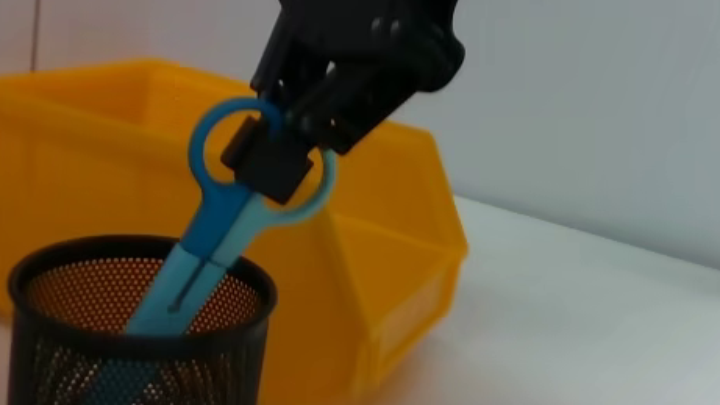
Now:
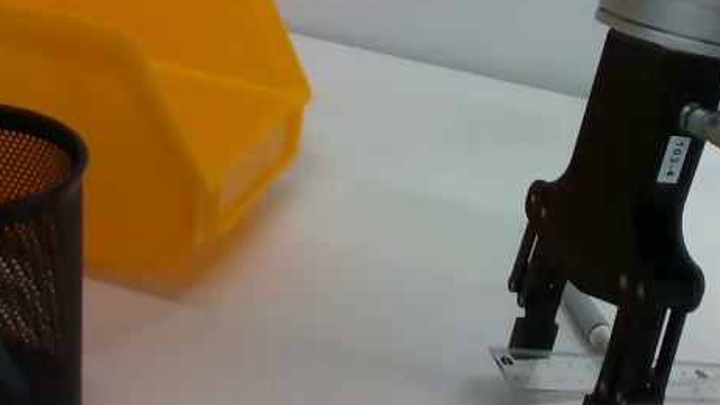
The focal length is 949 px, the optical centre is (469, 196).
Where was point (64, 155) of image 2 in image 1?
[256, 296]
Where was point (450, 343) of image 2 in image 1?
out of view
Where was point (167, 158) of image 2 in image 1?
[337, 305]
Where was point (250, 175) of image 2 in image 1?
[408, 327]
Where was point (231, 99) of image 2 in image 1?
[394, 251]
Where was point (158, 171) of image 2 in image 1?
[327, 316]
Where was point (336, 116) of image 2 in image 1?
[485, 274]
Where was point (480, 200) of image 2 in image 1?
[628, 370]
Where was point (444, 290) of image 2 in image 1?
out of view
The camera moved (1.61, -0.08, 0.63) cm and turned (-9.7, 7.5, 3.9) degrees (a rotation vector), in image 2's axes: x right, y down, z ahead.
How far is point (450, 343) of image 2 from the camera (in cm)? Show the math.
Match in image 1: out of view, so can't triangulate
Depth ≈ 43.0 cm
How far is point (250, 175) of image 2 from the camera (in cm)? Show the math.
Match in image 1: (408, 327)
Lens distortion: small
Corrected for the turn = (408, 327) rotated by (9.7, -7.5, -3.9) degrees = (286, 174)
Disparity in x = 286 - 250 = 36 px
Pixels from centre = 286 - 469 = -183 px
Depth = (focal length × move right - pixels from centre × move ahead) / disparity = (949 × 1.61 - (-183) × 0.63) / 36 = (1527.89 - (-115.29)) / 36 = 1643.18 / 36 = 45.6 cm
